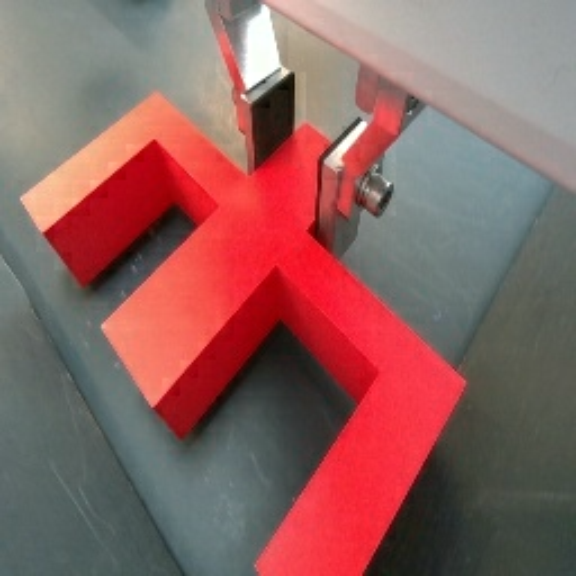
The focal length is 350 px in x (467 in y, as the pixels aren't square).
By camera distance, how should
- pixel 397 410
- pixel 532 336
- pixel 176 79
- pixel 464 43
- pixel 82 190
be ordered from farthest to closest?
1. pixel 176 79
2. pixel 82 190
3. pixel 532 336
4. pixel 397 410
5. pixel 464 43

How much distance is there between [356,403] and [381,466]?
0.043 meters

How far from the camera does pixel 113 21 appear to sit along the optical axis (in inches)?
9.81

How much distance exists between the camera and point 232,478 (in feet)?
0.434

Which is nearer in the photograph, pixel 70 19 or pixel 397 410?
pixel 397 410

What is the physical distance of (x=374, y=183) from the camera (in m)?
0.119

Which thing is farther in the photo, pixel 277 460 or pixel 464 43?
pixel 277 460

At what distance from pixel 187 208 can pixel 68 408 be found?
0.281 feet

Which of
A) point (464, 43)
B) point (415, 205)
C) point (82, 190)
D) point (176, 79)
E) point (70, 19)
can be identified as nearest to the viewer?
point (464, 43)

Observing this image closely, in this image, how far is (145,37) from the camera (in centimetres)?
24.2

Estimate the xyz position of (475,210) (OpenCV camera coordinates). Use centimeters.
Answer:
(10.2, -3.0, 18.3)

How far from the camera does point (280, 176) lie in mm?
149

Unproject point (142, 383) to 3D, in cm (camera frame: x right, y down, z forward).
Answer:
(-4.5, 2.4, 11.5)

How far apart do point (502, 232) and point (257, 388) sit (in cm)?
13.7

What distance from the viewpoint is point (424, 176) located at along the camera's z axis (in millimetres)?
192

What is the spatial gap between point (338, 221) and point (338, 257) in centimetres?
1.9

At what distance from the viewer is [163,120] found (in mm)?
167

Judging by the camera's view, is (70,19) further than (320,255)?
Yes

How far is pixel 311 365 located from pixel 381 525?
0.201ft

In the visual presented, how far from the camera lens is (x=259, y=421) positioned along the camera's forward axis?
0.140 m

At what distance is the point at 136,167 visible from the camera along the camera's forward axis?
0.161 meters

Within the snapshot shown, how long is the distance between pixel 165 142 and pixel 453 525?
0.158 metres

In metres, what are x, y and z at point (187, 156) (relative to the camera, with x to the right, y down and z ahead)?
(-0.042, -0.044, 0.157)
